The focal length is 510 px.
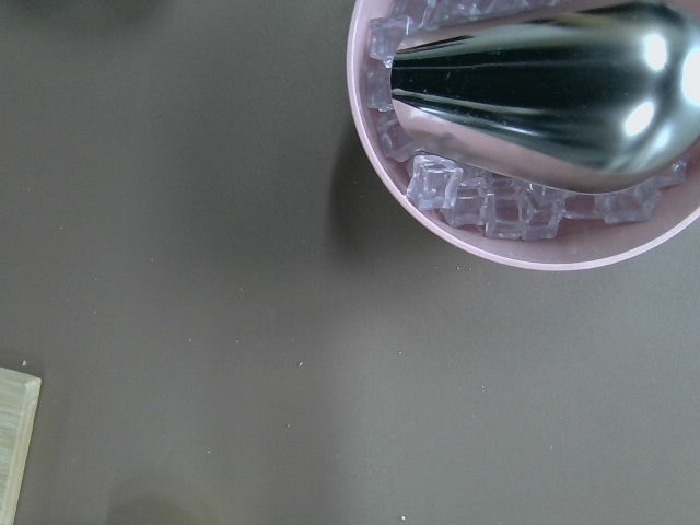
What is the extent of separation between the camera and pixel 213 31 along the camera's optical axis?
0.34 metres

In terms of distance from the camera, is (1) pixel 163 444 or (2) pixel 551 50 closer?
(2) pixel 551 50

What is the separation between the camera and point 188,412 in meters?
0.35

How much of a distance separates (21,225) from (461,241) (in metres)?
0.30

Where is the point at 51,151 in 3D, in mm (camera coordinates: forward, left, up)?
(350, 207, 76)

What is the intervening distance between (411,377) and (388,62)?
202mm

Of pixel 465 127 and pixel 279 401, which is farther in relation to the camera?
pixel 279 401

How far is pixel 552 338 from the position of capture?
13.46 inches

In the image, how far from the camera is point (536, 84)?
0.773 feet

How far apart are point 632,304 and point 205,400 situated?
0.30 metres

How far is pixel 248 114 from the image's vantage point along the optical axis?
0.34 meters

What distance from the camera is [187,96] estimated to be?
1.135ft

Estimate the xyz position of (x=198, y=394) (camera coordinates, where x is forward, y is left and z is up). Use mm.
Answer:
(350, 106, -92)

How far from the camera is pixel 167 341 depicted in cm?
35.0

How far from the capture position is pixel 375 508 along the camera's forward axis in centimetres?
34.8

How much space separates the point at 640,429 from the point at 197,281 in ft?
1.04

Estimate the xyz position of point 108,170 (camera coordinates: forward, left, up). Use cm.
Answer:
(34.9, 16.7, 6.3)

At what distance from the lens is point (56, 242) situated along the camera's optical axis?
351mm

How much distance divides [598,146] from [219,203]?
234mm

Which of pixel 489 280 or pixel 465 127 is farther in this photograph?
pixel 489 280

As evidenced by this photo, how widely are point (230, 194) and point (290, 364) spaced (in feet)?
0.41
